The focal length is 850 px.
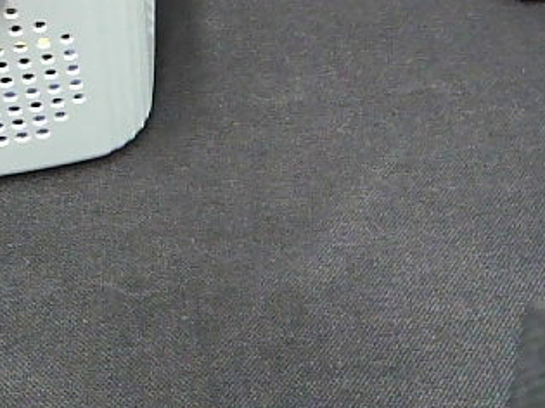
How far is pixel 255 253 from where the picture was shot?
1.337 feet

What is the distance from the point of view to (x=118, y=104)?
406 mm

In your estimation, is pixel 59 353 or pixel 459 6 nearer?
pixel 59 353

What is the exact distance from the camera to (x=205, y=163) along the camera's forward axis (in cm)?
43.7

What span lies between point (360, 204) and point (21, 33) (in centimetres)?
18.3

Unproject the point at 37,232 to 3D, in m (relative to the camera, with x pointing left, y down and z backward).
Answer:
(0.114, 0.014, -0.410)

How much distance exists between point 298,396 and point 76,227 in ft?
0.437

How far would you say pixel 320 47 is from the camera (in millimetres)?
491

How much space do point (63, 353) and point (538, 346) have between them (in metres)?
0.295

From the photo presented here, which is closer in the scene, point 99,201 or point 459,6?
point 99,201

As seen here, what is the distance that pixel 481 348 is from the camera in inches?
15.18

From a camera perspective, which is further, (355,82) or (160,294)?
(355,82)

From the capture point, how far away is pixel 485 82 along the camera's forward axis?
479mm

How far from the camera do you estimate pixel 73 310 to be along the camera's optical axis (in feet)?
1.271

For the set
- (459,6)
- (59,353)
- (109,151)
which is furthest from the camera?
(459,6)

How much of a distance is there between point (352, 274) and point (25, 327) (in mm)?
151

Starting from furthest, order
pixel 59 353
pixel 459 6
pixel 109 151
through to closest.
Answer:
pixel 459 6
pixel 109 151
pixel 59 353

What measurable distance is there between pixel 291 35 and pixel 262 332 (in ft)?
0.628

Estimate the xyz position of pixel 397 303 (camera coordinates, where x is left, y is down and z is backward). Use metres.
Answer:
(-0.056, 0.045, -0.396)

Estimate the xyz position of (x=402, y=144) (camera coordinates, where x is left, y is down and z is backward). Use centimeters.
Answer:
(-6.8, -3.1, -45.0)

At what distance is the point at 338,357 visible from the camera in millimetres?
380

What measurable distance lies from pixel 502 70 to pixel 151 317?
24.3cm

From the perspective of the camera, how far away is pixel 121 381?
0.370m
